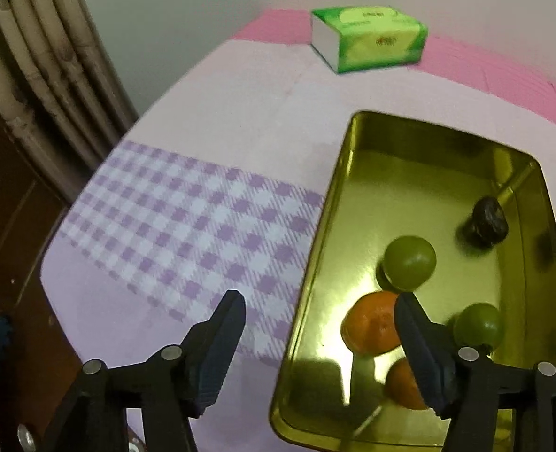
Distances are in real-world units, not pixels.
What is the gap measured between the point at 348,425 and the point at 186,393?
132mm

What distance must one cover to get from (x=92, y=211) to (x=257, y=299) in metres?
0.205

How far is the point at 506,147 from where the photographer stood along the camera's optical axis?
17.9 centimetres

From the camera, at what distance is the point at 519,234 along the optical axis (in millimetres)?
187

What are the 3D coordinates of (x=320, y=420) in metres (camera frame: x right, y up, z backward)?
(0.023, -0.123, -0.152)

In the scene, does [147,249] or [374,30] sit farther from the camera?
[374,30]

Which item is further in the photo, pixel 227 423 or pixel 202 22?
pixel 202 22

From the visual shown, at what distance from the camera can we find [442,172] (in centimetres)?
22.7

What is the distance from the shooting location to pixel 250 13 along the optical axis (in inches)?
19.01

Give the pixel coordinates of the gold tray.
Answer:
(317,277)

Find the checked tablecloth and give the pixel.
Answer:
(167,201)

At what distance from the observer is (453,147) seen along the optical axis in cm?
20.6

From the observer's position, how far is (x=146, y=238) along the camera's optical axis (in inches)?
9.28

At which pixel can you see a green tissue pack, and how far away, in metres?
(369,37), 0.275 metres

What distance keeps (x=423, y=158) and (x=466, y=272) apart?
109 mm

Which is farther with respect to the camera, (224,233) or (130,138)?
(130,138)

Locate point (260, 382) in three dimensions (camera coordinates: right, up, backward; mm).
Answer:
(-14, -102, -170)

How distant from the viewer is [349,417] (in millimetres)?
150

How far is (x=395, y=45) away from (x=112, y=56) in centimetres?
92.7

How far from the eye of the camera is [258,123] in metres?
0.285
